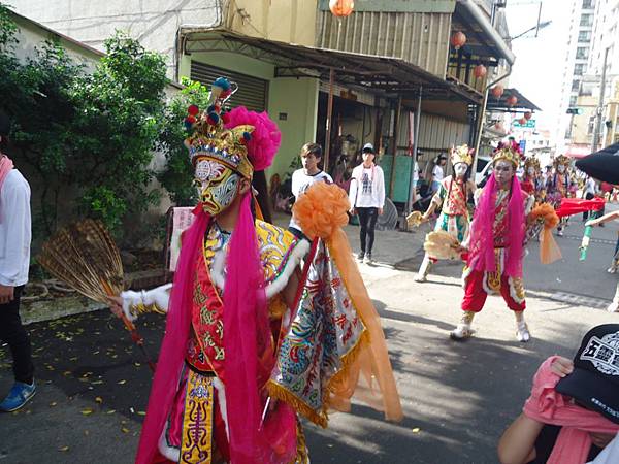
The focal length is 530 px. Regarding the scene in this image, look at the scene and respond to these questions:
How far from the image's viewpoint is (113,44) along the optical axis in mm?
6363

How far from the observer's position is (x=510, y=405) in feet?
13.4

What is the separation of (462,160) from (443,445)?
465cm

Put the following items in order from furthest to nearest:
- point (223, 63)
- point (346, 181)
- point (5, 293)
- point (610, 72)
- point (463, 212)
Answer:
1. point (610, 72)
2. point (346, 181)
3. point (223, 63)
4. point (463, 212)
5. point (5, 293)

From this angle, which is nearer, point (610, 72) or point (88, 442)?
point (88, 442)

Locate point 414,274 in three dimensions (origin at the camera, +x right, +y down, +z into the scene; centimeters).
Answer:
(167, 68, 841)

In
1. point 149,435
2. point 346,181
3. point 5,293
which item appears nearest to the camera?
point 149,435

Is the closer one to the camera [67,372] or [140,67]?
[67,372]

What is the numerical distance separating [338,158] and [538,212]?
362 inches

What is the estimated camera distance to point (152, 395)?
7.06 feet

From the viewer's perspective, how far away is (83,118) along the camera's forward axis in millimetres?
5465

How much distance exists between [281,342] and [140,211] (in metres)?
5.19

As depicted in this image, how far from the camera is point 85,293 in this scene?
244 cm

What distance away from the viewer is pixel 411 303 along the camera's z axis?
6.77m

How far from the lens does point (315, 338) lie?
2.06m

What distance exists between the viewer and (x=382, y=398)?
2154 mm

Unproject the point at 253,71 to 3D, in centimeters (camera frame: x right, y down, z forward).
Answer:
(-123, -352, 1154)

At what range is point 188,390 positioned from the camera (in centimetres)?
217

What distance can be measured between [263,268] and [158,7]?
9.05m

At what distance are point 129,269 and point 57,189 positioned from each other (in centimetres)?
126

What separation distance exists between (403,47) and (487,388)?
1033cm

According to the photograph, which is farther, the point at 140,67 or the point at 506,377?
the point at 140,67

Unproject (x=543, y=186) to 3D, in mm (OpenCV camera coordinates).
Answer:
(7586, -1490, 17078)
